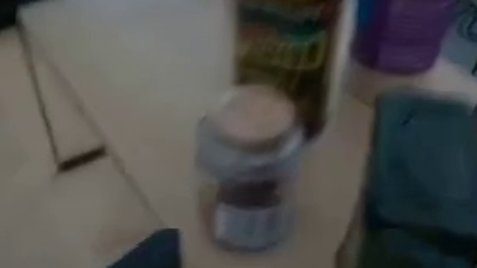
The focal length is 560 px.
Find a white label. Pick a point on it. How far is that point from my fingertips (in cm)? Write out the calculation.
Where the fingertips would meet: at (280, 250), depth ≈ 10.9 cm
White label: at (249, 229), depth ≈ 21.1 cm
Ahead = object depth − fingertip depth = 21.1 − 10.9 = 10.2 cm
Right of the fingertips ≈ -0.2 cm
Down from the fingertips ≈ 0.9 cm
Straight-line distance = √(ahead² + right² + down²) = √(10.2² + (-0.2)² + 0.9²) = 10.2 cm
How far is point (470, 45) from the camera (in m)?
1.929
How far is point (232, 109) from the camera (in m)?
0.198
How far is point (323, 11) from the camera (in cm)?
22.2
